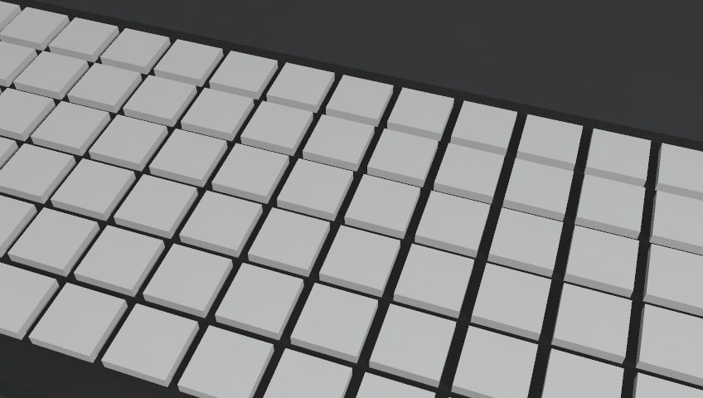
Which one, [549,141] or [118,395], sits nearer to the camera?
[118,395]

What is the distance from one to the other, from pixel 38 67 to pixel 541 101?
0.16 metres

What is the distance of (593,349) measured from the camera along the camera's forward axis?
175 mm

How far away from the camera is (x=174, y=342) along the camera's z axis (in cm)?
17.6

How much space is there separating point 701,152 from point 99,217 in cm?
16.5

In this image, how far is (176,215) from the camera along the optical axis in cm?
20.2

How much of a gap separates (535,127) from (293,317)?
9.1 centimetres

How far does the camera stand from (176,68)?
24.1cm

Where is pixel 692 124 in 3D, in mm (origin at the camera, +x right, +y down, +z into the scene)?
(109, -24, 248)

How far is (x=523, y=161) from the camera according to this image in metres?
0.21

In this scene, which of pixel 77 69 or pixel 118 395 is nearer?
pixel 118 395

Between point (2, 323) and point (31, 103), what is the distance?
0.256ft

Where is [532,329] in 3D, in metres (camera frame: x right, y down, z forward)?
(0.042, 0.030, 0.178)

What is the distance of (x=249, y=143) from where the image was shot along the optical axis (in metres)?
0.22

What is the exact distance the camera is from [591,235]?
19.6 cm

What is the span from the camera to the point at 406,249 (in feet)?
0.65

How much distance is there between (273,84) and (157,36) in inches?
1.82

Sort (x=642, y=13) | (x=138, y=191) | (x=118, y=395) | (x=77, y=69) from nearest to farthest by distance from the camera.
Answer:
(x=118, y=395), (x=138, y=191), (x=77, y=69), (x=642, y=13)

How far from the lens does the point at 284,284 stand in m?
0.19

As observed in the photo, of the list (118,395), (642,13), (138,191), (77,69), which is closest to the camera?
(118,395)

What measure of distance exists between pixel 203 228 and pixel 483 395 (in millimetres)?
81

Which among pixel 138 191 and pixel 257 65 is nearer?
pixel 138 191

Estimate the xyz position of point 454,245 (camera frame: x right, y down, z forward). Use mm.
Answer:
(26, 12, 195)
